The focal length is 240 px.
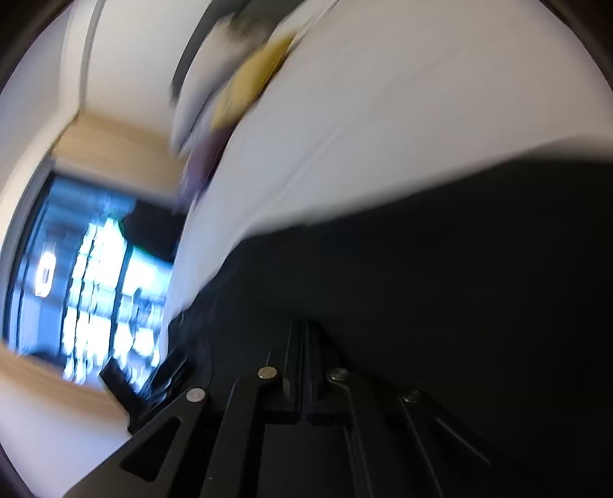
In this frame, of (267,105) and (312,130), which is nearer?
(312,130)

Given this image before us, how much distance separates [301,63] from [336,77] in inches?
12.03

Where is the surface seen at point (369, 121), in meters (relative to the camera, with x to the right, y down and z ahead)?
(0.044, -0.098, 0.134)

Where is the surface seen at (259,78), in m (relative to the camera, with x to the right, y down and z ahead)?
(-0.150, -0.627, 0.597)

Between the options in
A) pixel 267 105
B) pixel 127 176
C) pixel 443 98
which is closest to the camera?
pixel 443 98

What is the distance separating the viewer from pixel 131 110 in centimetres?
167.1

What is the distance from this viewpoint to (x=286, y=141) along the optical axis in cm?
24.9

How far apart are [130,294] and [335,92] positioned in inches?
115.95

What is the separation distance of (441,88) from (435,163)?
5.8 cm

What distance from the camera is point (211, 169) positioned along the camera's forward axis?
32.66 inches

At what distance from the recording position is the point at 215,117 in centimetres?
77.5

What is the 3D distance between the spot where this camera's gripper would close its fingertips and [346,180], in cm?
9.3

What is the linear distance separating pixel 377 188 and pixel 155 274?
2.93 meters

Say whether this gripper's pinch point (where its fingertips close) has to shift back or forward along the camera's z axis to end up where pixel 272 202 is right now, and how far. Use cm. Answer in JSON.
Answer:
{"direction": "forward", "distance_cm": 9.2}

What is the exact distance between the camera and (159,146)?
204.0 cm

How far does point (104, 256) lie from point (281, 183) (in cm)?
294.4

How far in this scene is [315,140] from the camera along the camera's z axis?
0.19 metres

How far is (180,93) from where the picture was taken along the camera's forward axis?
1078mm

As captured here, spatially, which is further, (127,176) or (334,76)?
(127,176)

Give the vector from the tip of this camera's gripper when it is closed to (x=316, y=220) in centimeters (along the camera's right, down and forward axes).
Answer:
(0.7, -6.6, 2.1)

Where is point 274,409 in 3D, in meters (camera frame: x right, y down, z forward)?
(-0.010, 0.046, 0.066)

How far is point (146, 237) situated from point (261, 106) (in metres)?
1.83

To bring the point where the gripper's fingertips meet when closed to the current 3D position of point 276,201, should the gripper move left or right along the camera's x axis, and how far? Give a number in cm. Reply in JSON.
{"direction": "left", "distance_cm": 2.8}

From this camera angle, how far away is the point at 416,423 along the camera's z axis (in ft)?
0.17

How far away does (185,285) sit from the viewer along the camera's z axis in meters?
0.55

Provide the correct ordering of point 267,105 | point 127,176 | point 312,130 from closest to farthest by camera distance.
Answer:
point 312,130
point 267,105
point 127,176

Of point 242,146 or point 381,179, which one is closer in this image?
point 381,179
